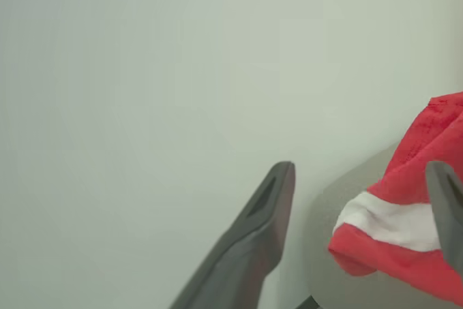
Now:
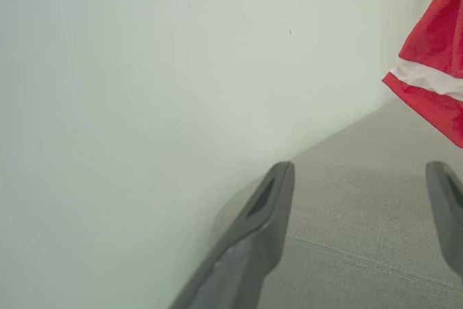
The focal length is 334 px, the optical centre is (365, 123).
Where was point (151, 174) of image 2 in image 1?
[259, 171]
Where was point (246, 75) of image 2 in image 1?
[332, 84]
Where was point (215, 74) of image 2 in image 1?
[307, 85]
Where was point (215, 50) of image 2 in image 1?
[306, 66]
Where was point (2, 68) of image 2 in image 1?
[157, 93]
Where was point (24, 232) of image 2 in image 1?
[172, 215]
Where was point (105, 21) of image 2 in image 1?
[224, 51]
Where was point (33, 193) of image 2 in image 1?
[178, 186]
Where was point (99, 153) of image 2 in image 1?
[223, 154]
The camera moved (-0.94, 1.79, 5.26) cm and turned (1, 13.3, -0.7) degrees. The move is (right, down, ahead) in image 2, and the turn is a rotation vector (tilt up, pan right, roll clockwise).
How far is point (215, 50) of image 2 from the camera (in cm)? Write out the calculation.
Match in image 1: (306, 66)
Lens distortion: small
Without the rotation = (306, 66) rotated by (-1, -13.3, 0.7) degrees = (222, 67)
Parallax in y = 67 − 50 = 17 px
Pixels from centre = 67 − 123 = -56 px
Depth = (focal length × move down − pixels from centre × move ahead) ÷ parallax = (334 × 1.79 − (-56) × 5.26) ÷ 17 = (597.86 − (-294.56)) ÷ 17 = 892.42 ÷ 17 = 52.5 cm
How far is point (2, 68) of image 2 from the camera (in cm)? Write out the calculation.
Match in image 1: (157, 93)
Lens distortion: too large to triangulate
Estimated depth ≈ 30.8 cm
